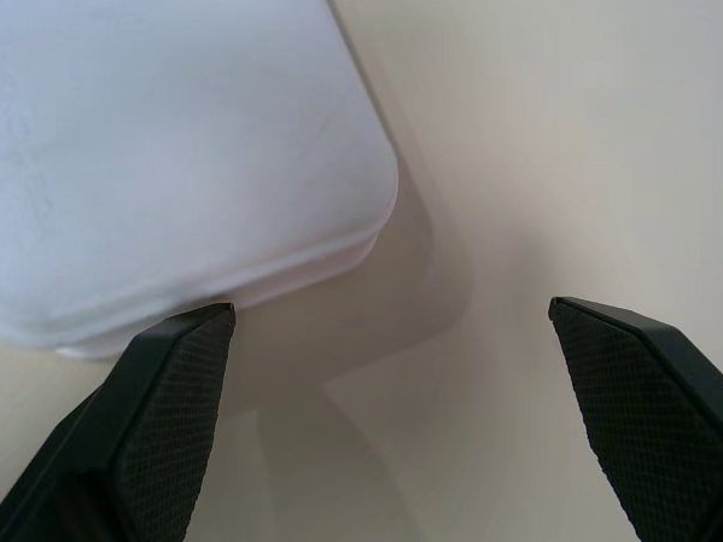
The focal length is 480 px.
Operator: Tell me: the surface at (59,260) or the surface at (700,489), which is nearer the camera?
Robot: That would be the surface at (700,489).
Operator: How far away does the box at (159,152) sit from the point where this was shot?
Robot: 8.8 cm.
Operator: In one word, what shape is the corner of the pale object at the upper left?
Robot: Rounded
Operator: How far are the box at (159,152) and the surface at (59,260) from each other?
Robot: Around 2.6 cm.
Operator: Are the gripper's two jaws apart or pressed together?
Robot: The two jaws are apart, with a gap between them.
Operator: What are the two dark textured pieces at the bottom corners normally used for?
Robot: Gripping and holding objects
